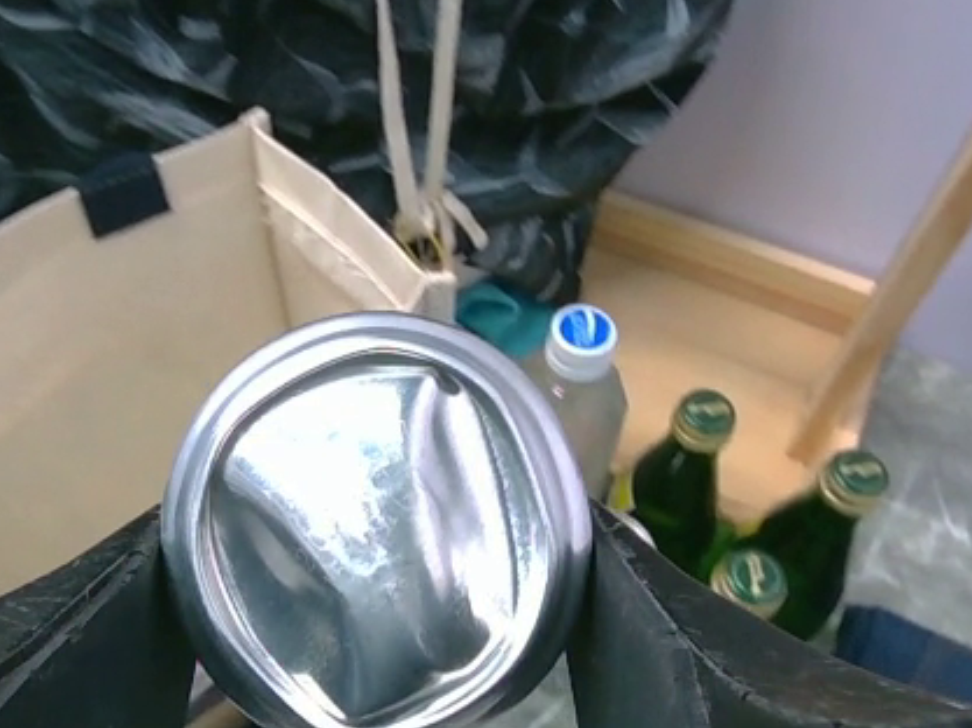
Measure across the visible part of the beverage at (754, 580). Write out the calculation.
True span ≈ 2.8 cm
Edges: (720, 562), (783, 596)
Span in pixels = √((783 − 720)² + (596 − 562)²) = 72 px
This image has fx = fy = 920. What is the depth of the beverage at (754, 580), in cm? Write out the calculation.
Depth = focal length × true span ÷ span in pixels = 920 × 2.8 ÷ 72 = 35.8 cm
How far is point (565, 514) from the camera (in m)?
0.11
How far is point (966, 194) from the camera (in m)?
0.43
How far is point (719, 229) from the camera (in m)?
0.68
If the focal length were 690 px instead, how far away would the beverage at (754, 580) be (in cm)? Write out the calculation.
Depth = focal length × true span ÷ span in pixels = 690 × 2.8 ÷ 72 = 26.8 cm
